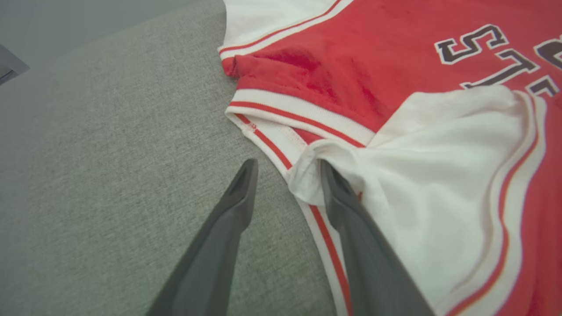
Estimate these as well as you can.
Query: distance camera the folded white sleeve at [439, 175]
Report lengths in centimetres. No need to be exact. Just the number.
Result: 10
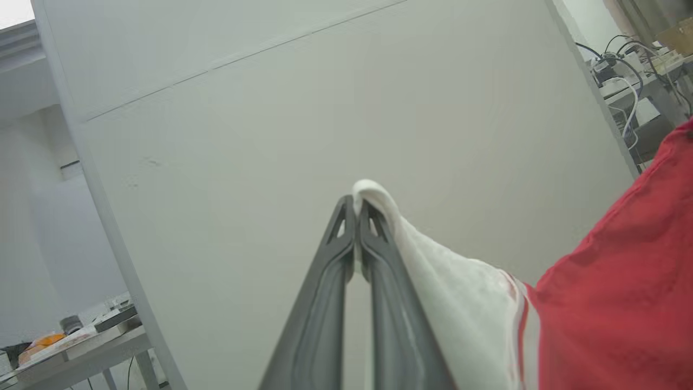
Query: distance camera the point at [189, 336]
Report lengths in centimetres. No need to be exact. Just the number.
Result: 52
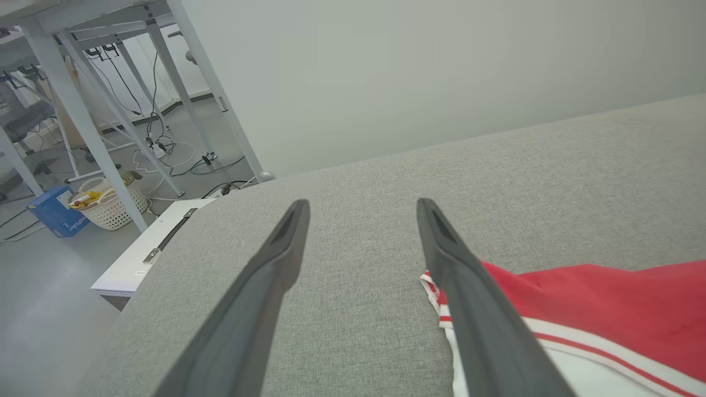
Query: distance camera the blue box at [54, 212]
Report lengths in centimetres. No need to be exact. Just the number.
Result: 116
